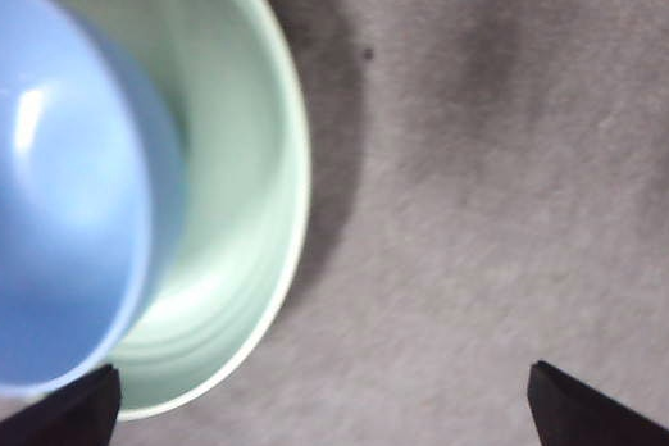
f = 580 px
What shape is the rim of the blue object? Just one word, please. Round
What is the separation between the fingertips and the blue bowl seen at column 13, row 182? 0.183 m.
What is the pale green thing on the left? It looks like a pale green bowl.
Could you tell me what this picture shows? A blue bowl or cup sits inside a pale green bowl on a mottled grey-brown surface, with the dark tips of a gripper at the bottom edge.
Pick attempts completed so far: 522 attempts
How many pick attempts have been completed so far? So far, 522 attempts have been completed.
